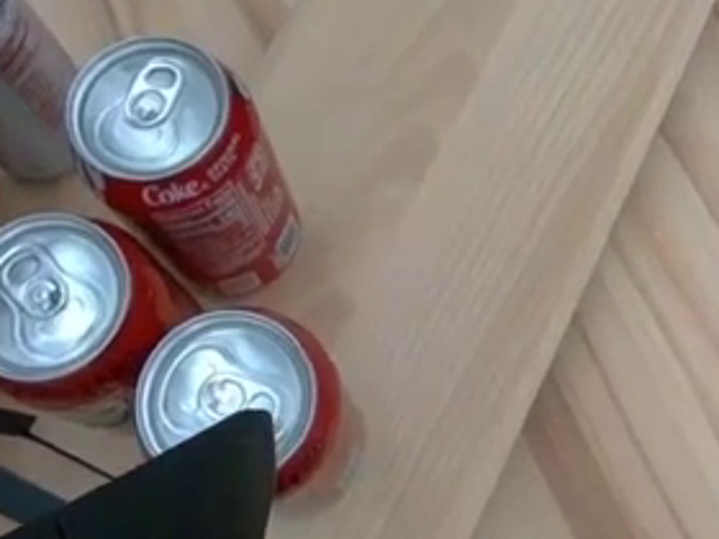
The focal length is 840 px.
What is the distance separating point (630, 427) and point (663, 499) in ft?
0.125

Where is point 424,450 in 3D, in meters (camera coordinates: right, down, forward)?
(0.030, 0.080, 0.369)

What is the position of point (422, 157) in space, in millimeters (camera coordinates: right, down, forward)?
(32, -55, 414)

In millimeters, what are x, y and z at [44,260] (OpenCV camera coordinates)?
(-98, -3, 277)

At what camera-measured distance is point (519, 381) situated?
37.5 centimetres

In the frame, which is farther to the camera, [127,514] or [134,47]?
[134,47]

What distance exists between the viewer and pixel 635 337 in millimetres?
418

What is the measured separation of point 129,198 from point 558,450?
9.30 inches

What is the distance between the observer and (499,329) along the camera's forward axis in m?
0.383

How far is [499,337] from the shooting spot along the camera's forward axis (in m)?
0.382

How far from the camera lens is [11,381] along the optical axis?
0.270 meters

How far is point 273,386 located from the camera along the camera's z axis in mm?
259

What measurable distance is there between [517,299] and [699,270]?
114 millimetres

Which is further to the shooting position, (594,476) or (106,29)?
(106,29)

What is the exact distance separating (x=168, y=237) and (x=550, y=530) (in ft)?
0.741

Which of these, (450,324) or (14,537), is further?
(450,324)

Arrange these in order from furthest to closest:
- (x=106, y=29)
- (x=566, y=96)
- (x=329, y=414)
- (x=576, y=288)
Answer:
1. (x=106, y=29)
2. (x=566, y=96)
3. (x=576, y=288)
4. (x=329, y=414)

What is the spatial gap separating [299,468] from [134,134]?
12.4 cm

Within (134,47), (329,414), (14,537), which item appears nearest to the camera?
(14,537)

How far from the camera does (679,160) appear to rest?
17.59 inches

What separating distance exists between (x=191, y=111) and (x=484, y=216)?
6.38 inches

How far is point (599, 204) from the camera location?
397 millimetres

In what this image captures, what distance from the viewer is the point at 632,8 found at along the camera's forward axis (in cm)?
42.9
